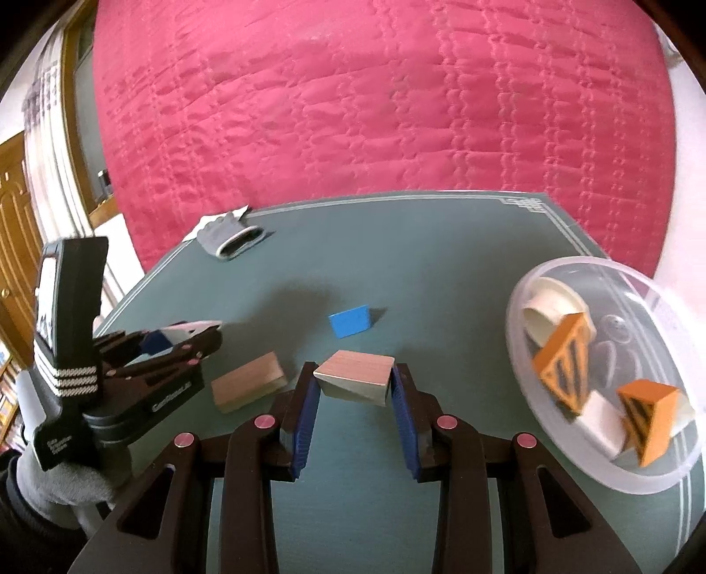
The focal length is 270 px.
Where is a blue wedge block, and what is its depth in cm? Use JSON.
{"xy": [351, 321], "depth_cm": 21.7}
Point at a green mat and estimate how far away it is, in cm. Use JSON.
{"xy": [397, 273], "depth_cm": 28.3}
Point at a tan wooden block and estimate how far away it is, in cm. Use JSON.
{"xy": [247, 382], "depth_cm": 18.5}
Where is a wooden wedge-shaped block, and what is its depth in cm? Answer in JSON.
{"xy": [355, 375], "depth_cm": 11.2}
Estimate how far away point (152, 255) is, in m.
0.72
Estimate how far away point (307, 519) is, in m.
0.12
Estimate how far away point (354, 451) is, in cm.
14.7
